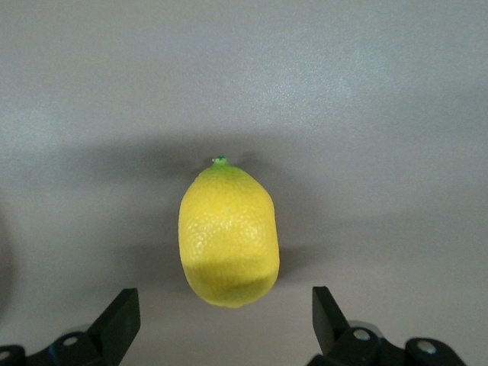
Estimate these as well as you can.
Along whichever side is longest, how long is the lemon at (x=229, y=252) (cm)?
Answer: 8.9 centimetres
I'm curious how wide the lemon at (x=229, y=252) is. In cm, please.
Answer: 5.5 centimetres
